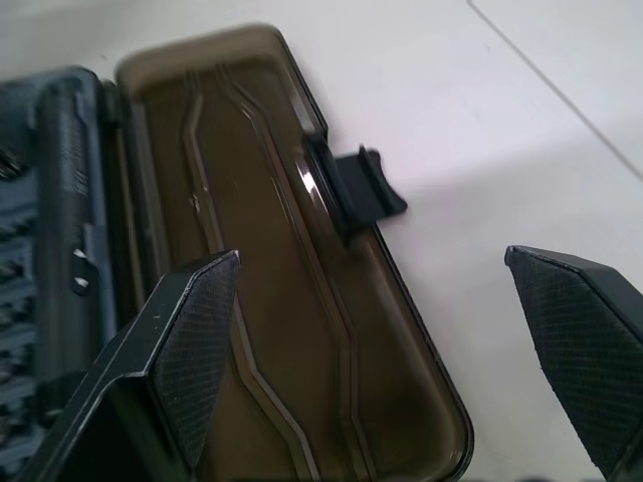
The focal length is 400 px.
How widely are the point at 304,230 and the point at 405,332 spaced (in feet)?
0.161

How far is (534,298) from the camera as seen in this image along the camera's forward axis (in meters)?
0.089

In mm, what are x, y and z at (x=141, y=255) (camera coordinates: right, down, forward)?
(-62, 5, 139)

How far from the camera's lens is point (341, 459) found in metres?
0.107

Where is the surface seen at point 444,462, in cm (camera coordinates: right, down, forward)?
(3.3, 5.8, 10.3)

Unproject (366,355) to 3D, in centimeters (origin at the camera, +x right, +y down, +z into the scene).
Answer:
(1.4, 3.4, 11.8)

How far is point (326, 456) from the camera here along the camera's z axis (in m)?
0.108

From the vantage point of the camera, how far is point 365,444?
0.108 metres

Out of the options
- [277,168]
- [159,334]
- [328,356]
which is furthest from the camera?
[277,168]

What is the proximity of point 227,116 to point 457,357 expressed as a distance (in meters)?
0.131

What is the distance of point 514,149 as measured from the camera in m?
0.163

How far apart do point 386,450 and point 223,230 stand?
8.8cm

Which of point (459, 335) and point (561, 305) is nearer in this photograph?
point (561, 305)

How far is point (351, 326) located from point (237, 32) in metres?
0.155

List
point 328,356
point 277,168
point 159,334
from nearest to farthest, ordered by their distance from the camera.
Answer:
point 159,334 → point 328,356 → point 277,168

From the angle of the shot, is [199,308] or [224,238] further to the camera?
[224,238]

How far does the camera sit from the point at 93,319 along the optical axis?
0.119m

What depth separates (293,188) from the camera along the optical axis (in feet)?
0.496

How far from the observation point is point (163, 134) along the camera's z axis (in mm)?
167

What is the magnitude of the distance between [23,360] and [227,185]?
0.280ft

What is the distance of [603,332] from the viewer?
67 millimetres

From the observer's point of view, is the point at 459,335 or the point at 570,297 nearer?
the point at 570,297

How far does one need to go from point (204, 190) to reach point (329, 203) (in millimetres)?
48
